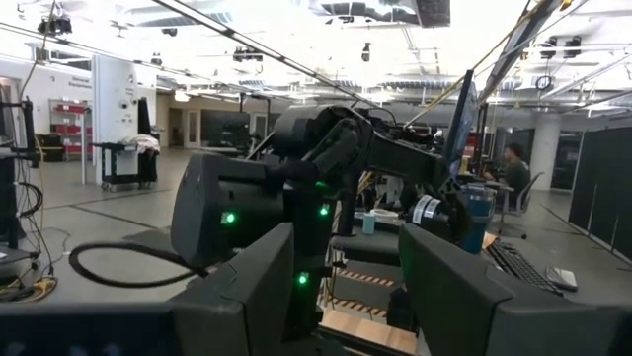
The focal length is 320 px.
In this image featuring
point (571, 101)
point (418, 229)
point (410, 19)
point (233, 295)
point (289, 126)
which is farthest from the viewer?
point (571, 101)

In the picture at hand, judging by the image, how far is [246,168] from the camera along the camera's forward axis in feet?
0.754

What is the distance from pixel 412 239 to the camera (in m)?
0.093

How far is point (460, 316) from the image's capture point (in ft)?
0.226

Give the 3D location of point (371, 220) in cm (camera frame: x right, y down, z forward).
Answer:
(17.3, 12.7, 104.7)

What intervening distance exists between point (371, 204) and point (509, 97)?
4914 millimetres

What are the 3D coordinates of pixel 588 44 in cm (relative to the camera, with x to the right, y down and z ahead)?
(347.6, -176.7, 408.9)

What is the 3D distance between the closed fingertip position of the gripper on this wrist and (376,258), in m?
0.866

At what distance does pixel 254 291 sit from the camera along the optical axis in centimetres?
6.3

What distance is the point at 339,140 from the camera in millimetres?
244

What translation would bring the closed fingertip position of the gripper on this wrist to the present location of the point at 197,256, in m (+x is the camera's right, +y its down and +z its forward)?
(-0.088, 0.029, 0.093)

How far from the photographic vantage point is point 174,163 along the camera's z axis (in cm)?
602.3

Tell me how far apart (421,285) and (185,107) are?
6279 mm

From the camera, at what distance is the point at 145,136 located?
5.353 metres

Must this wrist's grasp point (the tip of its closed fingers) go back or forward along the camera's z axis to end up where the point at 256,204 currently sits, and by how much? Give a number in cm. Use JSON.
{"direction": "forward", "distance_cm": 11.4}

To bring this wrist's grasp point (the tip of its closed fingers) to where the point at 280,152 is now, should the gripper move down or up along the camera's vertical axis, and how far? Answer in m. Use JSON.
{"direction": "up", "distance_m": 0.044}

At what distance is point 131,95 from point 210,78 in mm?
1268

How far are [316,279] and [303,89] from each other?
556.0 centimetres

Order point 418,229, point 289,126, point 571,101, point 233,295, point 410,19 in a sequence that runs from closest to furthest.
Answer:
point 233,295
point 418,229
point 289,126
point 410,19
point 571,101

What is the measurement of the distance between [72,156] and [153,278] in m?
4.412

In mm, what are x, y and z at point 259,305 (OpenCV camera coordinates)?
(-12, 26, 66)

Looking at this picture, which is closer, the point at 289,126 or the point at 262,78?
the point at 289,126

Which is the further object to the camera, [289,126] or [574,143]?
[574,143]

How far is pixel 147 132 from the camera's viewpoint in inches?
213.29

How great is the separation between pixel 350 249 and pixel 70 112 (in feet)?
20.885

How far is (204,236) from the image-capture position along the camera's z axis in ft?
0.658

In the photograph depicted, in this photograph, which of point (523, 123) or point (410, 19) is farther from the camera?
point (523, 123)
